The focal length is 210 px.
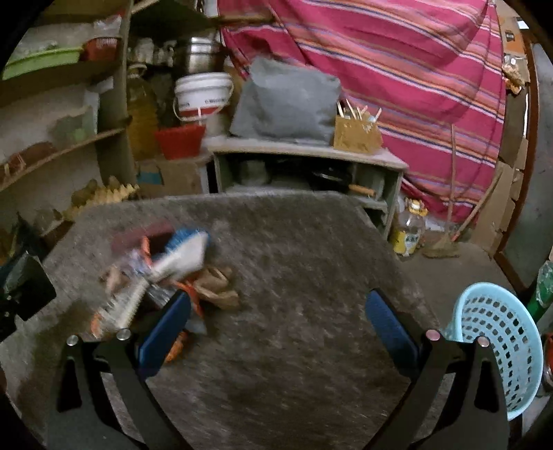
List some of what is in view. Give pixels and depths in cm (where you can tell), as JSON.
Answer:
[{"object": "light blue perforated basket", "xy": [501, 346]}, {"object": "striped pink cloth", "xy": [397, 86], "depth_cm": 80.4}, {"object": "table", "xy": [293, 277], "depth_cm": 27.8}, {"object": "plastic jug", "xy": [409, 230], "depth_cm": 97.5}, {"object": "low cabinet", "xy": [304, 162], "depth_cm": 90.9}, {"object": "white bucket", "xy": [202, 95], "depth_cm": 80.5}]

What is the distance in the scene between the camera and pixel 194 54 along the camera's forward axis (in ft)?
2.308

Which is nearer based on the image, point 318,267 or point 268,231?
point 318,267

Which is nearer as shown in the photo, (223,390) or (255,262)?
(223,390)

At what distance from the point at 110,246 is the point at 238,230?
0.861ft

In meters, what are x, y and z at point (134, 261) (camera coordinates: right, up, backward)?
(-0.195, -0.046, -0.242)

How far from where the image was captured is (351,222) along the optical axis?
1.274ft

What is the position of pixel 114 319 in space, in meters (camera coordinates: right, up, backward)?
(-0.130, -0.073, -0.121)

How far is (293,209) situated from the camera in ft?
1.417

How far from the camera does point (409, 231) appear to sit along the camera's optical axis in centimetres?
97.6

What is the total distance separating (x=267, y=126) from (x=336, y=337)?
84.9 cm

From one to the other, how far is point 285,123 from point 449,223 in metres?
1.216

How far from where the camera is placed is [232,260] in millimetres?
307

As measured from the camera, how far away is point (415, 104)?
83.2cm

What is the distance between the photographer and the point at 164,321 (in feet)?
0.257

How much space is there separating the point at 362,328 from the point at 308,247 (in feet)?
0.512

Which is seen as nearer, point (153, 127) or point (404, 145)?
point (153, 127)

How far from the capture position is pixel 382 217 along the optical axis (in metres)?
0.828
